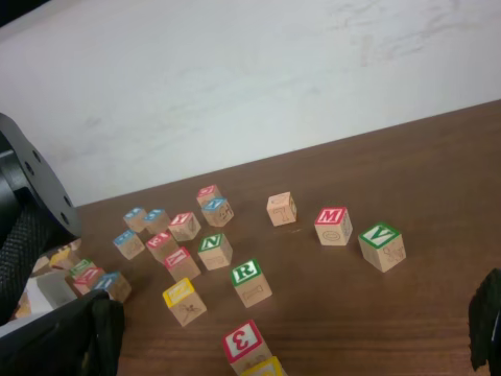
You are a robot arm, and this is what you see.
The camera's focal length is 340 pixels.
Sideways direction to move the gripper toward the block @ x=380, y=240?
right
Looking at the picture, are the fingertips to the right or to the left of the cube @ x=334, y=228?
left
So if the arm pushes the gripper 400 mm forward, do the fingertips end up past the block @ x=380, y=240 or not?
yes
